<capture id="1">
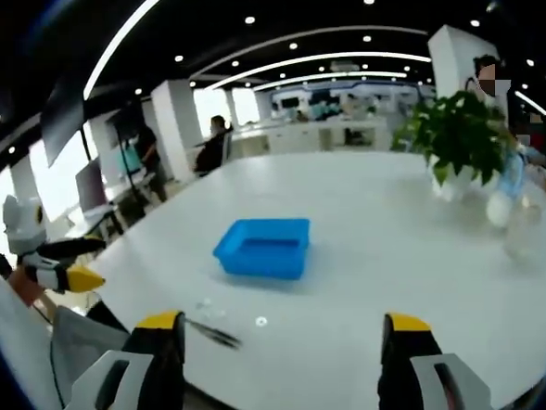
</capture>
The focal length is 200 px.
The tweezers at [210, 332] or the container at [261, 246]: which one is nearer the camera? I'd say the tweezers.
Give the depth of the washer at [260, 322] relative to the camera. Approximately 259 mm.
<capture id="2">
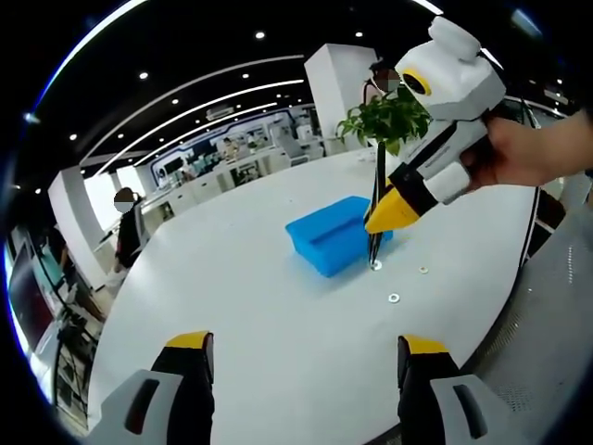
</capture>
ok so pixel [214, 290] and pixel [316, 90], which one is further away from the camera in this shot I'd go with pixel [316, 90].
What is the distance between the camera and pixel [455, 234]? Around 297 mm.
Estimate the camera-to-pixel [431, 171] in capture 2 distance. The camera is 108 mm from pixel [431, 171] in capture 2.
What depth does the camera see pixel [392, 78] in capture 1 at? The depth is 3882 mm.
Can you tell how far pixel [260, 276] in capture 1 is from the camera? 348 mm or so.
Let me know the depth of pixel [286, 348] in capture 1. It's 213 mm away.
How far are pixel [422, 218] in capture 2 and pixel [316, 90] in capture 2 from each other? I'd say 3548 mm.
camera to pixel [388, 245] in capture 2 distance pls Close to 326 mm.
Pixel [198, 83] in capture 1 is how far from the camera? The depth is 4088 mm.
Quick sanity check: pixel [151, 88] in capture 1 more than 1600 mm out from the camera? yes
